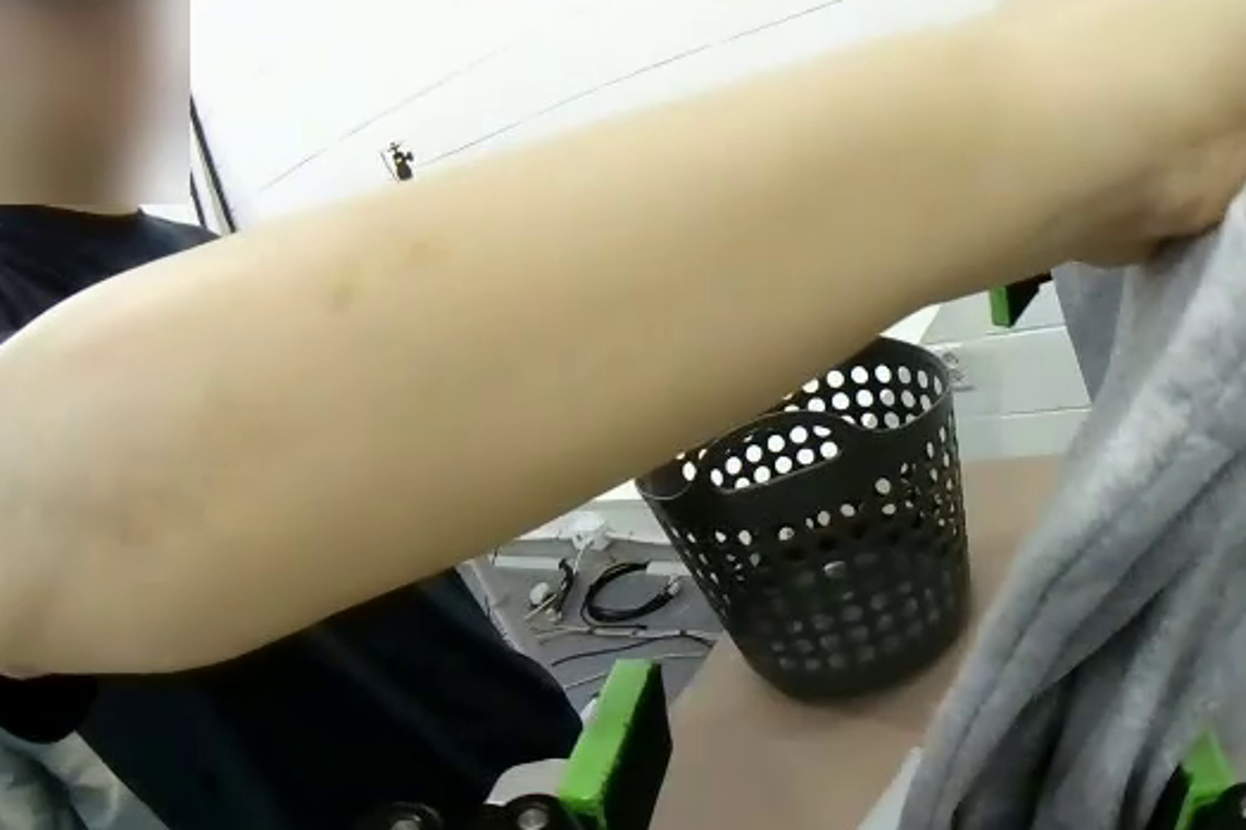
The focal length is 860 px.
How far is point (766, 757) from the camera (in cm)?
57.5
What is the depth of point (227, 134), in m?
2.419
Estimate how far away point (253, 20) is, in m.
2.147
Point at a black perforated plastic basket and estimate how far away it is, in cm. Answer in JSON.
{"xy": [814, 524], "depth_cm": 51.9}
